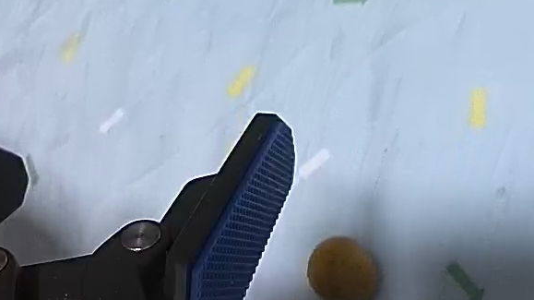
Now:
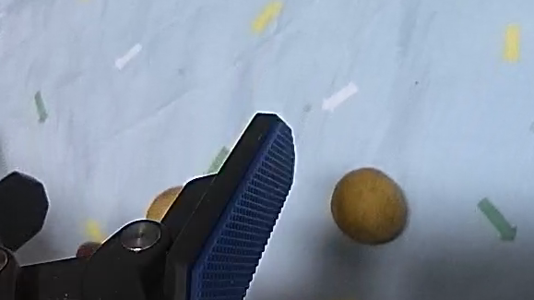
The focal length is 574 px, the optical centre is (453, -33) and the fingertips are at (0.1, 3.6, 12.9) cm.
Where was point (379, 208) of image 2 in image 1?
[353, 274]
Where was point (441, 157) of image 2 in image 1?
[412, 221]
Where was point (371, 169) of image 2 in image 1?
[343, 237]
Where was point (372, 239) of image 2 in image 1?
out of view
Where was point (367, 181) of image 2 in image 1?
[340, 249]
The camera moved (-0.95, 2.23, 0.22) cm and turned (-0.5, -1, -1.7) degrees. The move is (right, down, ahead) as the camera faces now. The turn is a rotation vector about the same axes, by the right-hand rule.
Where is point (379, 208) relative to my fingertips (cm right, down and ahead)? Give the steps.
Same point in image 1: (353, 274)
Lens distortion: too large to triangulate
Depth by eye ≈ 15.2 cm
Right of the camera ≈ -2.1 cm
Down from the camera ≈ 6.9 cm
Offset = (right, down, depth) − fingertips = (-2.1, 6.9, 15.2) − (0.1, 3.6, 12.9) = (-2.2, 3.3, 2.3) cm
Between the fingers? no
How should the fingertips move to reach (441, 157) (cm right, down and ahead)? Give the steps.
Same point in image 1: (412, 221)
Lens distortion: too large to triangulate
Depth by eye ≈ 17.6 cm
Right of the camera ≈ -0.4 cm
Down from the camera ≈ 6.1 cm
Offset = (right, down, depth) − fingertips = (-0.4, 6.1, 17.6) − (0.1, 3.6, 12.9) = (-0.5, 2.5, 4.7) cm
Between the fingers? no
